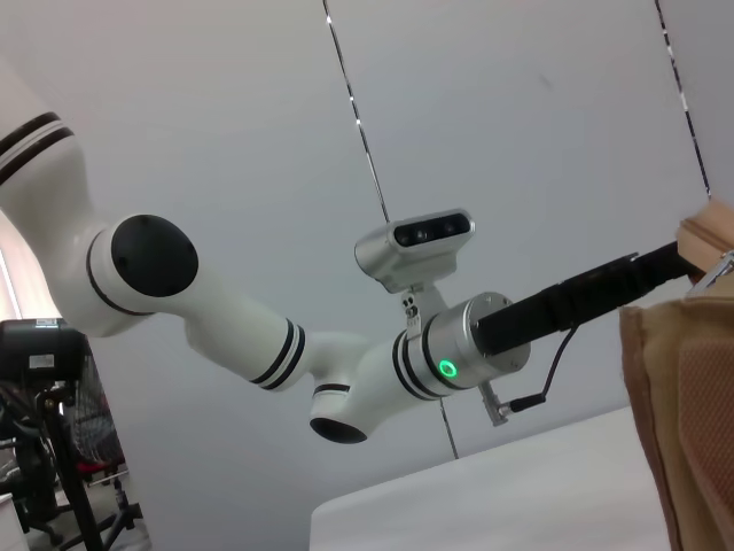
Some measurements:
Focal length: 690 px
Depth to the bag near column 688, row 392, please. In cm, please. 26.7 centimetres
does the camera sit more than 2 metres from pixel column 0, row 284 yes
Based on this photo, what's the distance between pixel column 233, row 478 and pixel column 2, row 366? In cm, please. 88.4 centimetres
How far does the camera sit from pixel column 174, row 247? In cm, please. 48.7 centimetres
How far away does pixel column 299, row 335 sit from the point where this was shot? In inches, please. 22.8 inches
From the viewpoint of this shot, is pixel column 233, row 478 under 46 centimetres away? no
